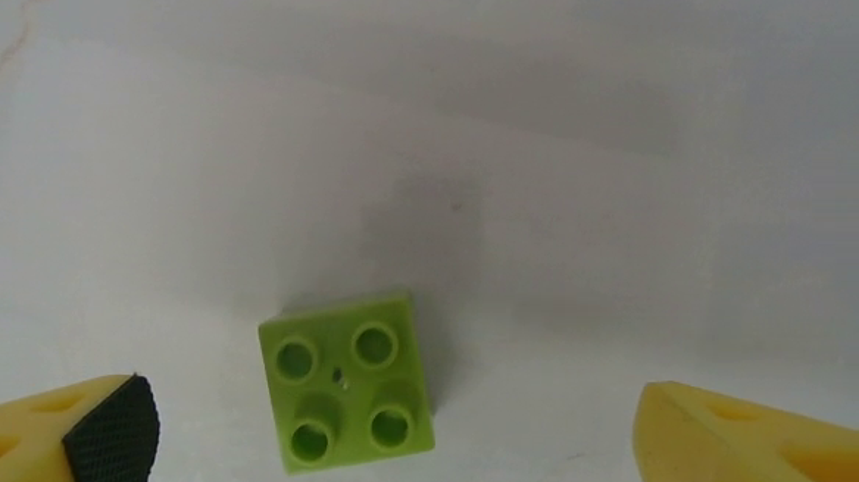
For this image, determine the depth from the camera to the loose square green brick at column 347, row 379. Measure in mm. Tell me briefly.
Looks like 116 mm.
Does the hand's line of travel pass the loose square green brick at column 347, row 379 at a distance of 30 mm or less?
Yes
